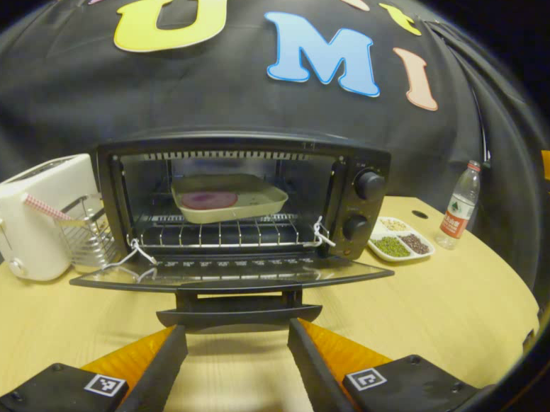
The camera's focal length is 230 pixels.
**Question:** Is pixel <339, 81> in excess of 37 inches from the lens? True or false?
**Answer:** False

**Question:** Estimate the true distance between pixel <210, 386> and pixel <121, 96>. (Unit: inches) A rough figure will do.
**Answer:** About 25 inches

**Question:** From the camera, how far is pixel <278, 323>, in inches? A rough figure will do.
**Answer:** About 6 inches

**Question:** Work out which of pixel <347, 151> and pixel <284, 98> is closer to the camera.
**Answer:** Pixel <347, 151>

